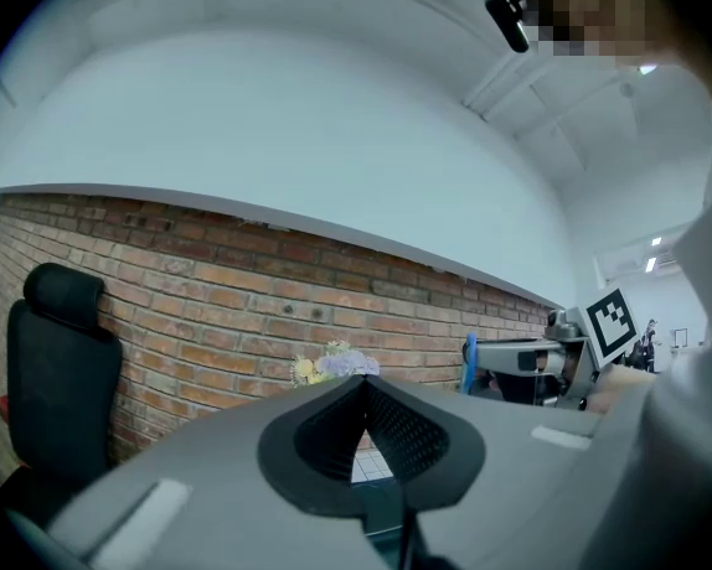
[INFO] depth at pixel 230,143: 39.5 cm
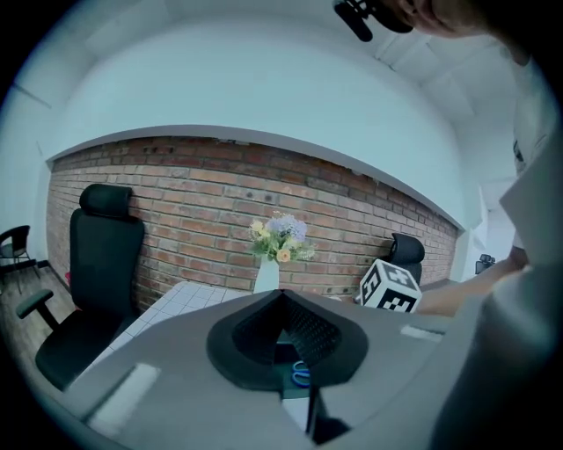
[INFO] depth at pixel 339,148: 48.0 cm
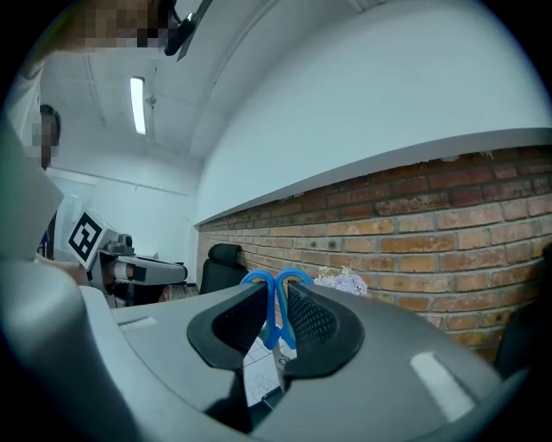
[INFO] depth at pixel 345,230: 43.8 cm
